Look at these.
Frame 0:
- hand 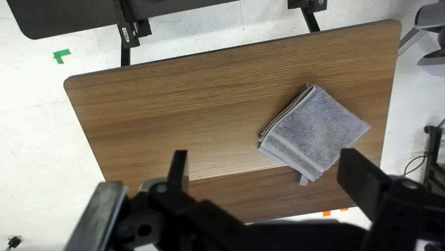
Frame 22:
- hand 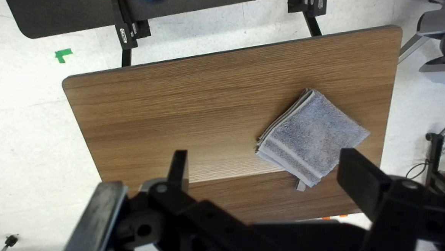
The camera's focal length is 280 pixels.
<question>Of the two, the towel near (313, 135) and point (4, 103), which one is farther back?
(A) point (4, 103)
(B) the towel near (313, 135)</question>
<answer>(A) point (4, 103)</answer>
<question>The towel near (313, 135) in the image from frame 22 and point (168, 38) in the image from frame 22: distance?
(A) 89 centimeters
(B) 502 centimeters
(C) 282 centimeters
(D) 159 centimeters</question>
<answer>(A) 89 centimeters</answer>
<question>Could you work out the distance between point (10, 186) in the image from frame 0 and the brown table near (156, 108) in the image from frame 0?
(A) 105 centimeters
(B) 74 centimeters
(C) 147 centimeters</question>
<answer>(C) 147 centimeters</answer>
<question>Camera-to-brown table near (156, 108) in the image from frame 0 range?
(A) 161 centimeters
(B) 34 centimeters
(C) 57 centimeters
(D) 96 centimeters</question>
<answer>(C) 57 centimeters</answer>
